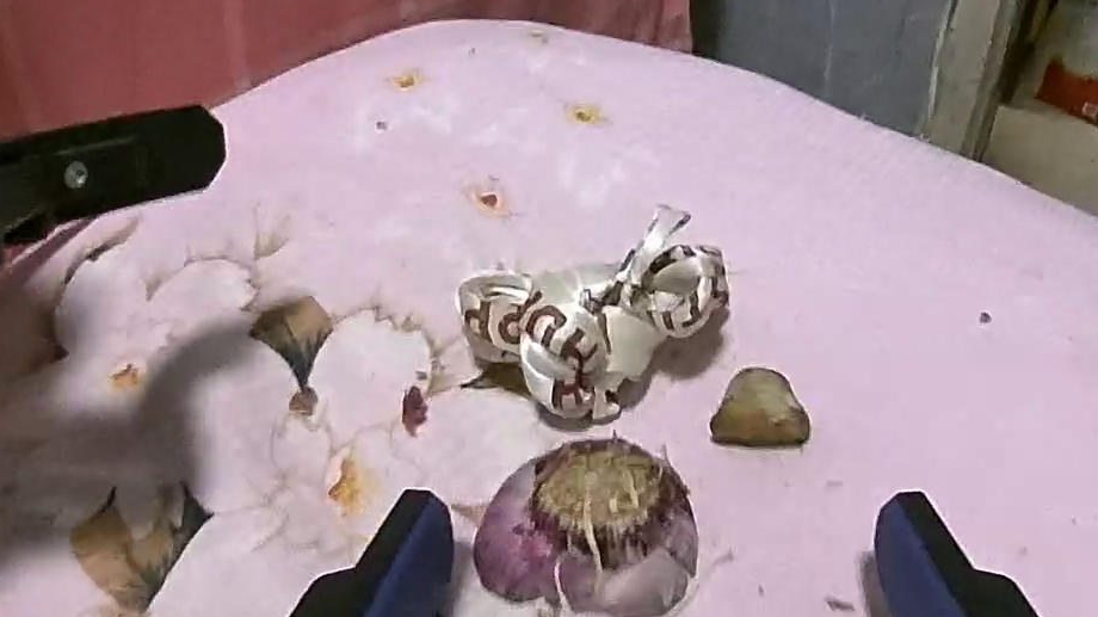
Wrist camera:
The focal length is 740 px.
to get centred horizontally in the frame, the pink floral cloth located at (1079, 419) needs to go left.
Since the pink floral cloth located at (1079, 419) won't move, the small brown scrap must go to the right in the image to meet it.
